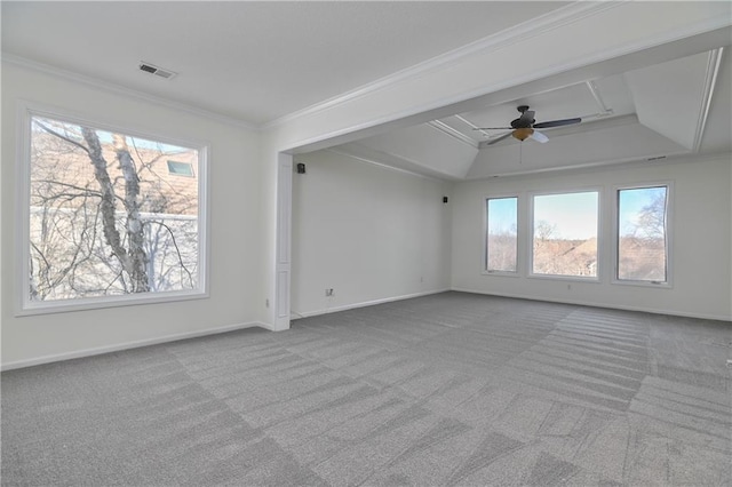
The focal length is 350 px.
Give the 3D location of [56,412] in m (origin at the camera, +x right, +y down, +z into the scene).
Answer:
(-2.13, 1.16, 2.42)

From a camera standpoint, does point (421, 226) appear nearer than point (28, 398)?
No

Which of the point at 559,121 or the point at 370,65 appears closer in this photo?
the point at 370,65

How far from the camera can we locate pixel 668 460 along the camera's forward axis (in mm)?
1968

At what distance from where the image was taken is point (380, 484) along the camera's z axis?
1753mm

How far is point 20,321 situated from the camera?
317cm

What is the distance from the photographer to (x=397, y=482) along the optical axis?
176cm

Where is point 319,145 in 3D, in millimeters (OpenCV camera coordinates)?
(-570, -1203, 4324)

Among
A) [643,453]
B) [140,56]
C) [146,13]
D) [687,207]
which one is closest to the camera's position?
[643,453]

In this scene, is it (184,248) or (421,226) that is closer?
(184,248)

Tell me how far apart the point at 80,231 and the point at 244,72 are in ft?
7.56

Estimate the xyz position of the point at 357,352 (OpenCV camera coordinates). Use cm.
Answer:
(-9, 117, 377)

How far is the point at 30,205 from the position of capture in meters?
3.23

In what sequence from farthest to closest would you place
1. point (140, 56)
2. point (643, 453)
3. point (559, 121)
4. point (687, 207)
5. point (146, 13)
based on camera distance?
point (687, 207), point (559, 121), point (140, 56), point (146, 13), point (643, 453)

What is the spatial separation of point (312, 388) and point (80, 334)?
8.19 ft

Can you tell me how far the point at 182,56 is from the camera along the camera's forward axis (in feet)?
9.97

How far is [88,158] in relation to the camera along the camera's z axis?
11.8ft

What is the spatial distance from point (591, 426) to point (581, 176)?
5.98 m

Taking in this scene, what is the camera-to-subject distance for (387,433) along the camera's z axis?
86.5 inches

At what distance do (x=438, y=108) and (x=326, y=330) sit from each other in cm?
306

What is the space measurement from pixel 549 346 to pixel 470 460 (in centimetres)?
263

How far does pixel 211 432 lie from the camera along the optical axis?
2197 millimetres

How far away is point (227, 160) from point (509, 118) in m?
4.22
